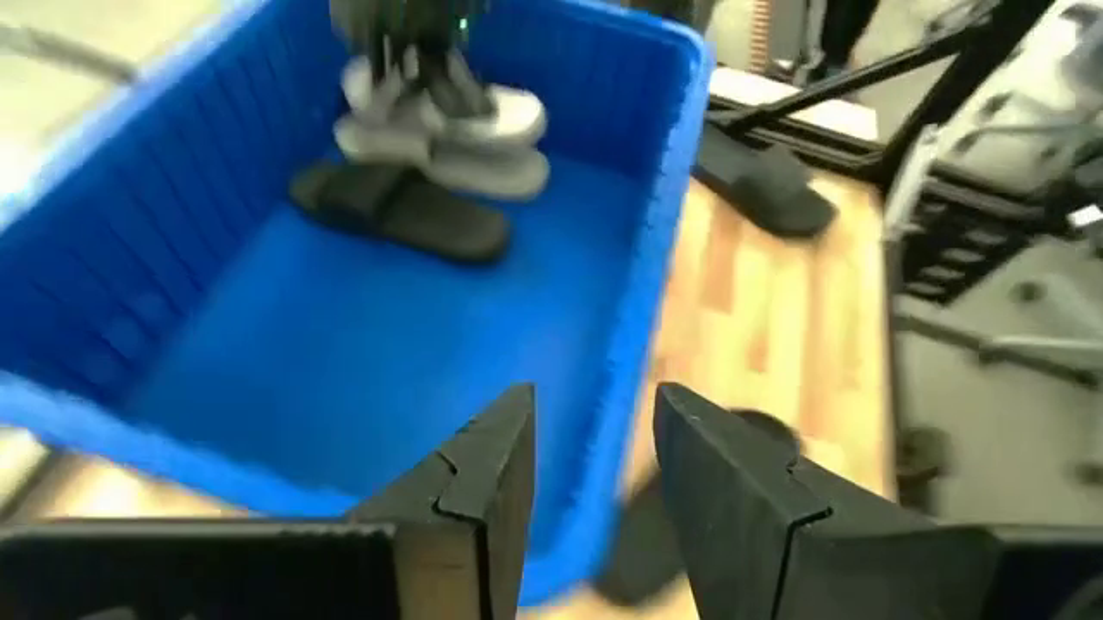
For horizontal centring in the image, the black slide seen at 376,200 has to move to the right.
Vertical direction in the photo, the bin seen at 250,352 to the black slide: up.
